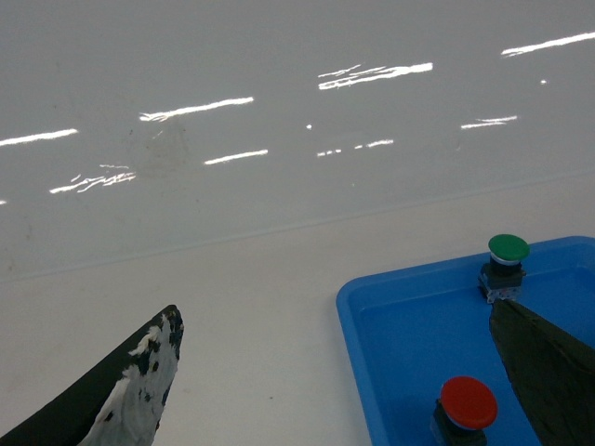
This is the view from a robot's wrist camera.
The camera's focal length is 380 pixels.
> Horizontally speaking, is the red button located at (x=469, y=404) right of the tool tip? (yes/no)
Yes
> what sideways move puts the gripper in line with the green button located at (x=507, y=246) in cm? Roughly is fine. Write numbers in words.
Right by twenty centimetres
> Report the distance the red button located at (x=469, y=404) lies ahead of the fingertips along the gripper's heading. Give it in cm. Roughly is fine. Write numbers in words.
Nine centimetres
> Would the jaws have to travel up or down in the wrist-cam image to be aimed directly at the red button located at (x=469, y=404)?
Down
> How far ahead of the fingertips, along the gripper's axis, is the green button located at (x=507, y=246) in cm? Roughly is fine. Write numbers in words.
Twenty-five centimetres
